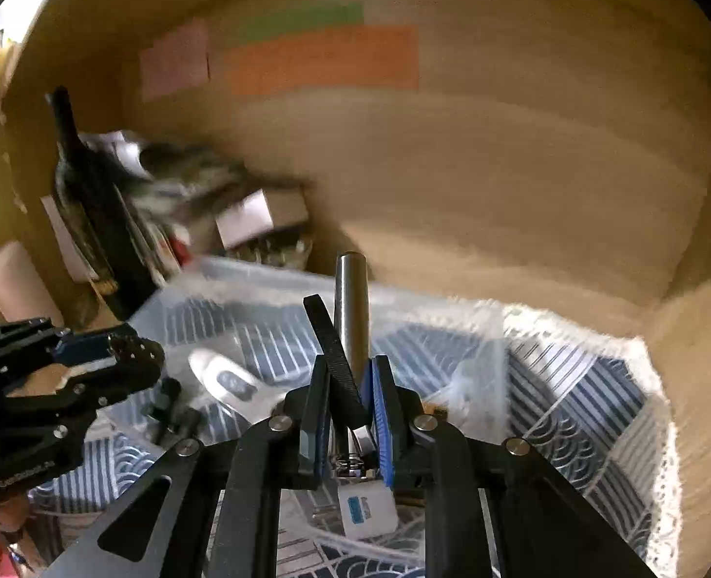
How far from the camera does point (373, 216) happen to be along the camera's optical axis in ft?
1.005

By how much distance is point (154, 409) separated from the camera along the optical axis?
0.624 feet

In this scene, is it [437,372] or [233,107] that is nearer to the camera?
[437,372]

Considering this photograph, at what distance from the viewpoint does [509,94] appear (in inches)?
7.26

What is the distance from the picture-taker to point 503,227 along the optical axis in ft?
0.853

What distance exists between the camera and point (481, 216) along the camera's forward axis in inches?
10.32

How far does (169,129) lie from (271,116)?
18.1cm

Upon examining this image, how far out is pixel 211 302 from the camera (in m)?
0.285

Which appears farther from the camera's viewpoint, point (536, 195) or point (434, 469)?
point (536, 195)

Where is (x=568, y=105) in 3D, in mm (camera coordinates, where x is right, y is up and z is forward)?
(176, 151, 167)

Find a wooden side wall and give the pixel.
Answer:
(698, 360)

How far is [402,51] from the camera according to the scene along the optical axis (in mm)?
194

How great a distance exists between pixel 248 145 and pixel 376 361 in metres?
0.301

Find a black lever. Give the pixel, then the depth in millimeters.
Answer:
(334, 356), 112 millimeters

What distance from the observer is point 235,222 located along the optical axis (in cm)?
27.8

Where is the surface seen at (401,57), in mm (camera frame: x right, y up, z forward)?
(40, 196, 198)

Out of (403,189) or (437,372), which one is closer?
(437,372)

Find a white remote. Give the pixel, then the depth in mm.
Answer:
(230, 379), 207 mm

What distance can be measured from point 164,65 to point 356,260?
0.392 meters

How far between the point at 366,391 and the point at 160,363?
11.6 centimetres
